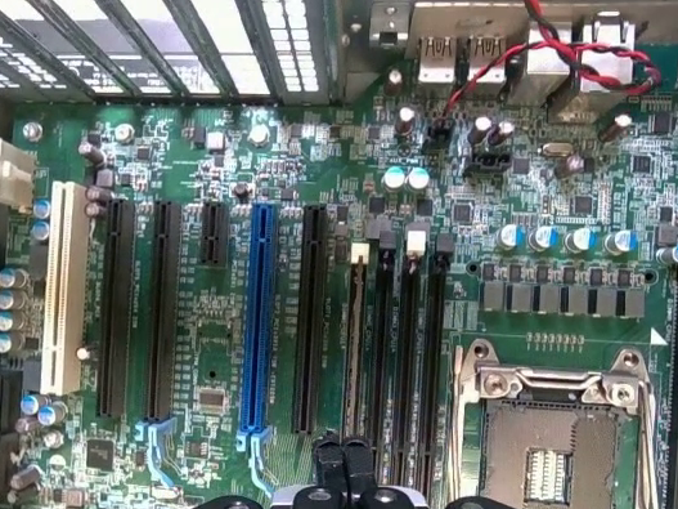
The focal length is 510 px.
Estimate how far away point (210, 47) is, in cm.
16.7
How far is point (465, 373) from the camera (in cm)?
19.8
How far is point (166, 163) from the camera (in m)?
0.213
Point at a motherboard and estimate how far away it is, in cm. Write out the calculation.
Pixel: (263, 281)
Edge pixels: (3, 319), (675, 303)
Apparent size = √((675 - 3)² + (319 - 303)²) = 672 px
True size ≈ 26.8 cm
Distance from the camera = focal length · true size / apparent size = 510 · 26.8 / 672 = 20.3 cm
